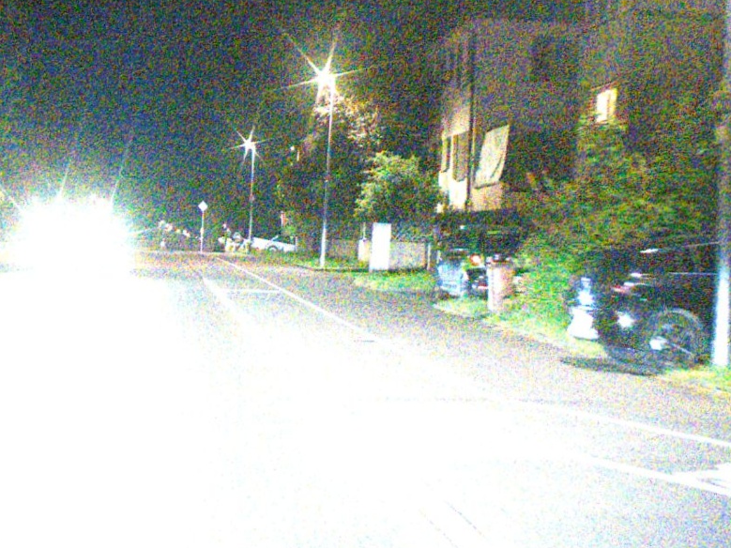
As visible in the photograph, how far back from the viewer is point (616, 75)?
111 feet

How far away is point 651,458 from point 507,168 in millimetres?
34828

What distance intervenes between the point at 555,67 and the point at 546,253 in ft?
86.2

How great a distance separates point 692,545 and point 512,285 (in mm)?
17925

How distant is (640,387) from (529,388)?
118 centimetres

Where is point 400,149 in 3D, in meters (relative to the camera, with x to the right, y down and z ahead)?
(1.20, -4.15, 53.18)

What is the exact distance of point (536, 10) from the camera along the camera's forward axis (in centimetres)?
4741

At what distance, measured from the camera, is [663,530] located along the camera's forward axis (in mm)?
7793

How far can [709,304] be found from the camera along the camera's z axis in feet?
55.3

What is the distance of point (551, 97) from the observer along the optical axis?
48006mm

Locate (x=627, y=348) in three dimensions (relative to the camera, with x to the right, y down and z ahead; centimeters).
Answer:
(307, 83, 1840)

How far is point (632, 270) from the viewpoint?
17140 mm

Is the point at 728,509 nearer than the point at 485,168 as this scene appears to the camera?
Yes

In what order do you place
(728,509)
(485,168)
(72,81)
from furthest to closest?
(72,81) > (485,168) > (728,509)

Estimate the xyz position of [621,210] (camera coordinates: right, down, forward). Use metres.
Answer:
(3.65, -0.87, 22.27)

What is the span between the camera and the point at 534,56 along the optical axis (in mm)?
47925

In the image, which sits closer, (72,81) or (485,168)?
(485,168)

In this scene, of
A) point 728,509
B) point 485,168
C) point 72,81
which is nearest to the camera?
point 728,509

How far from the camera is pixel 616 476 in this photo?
30.6ft

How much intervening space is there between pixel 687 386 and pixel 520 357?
339cm

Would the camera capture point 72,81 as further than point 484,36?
Yes

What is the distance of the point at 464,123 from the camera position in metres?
49.7

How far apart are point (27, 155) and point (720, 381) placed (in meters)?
43.8
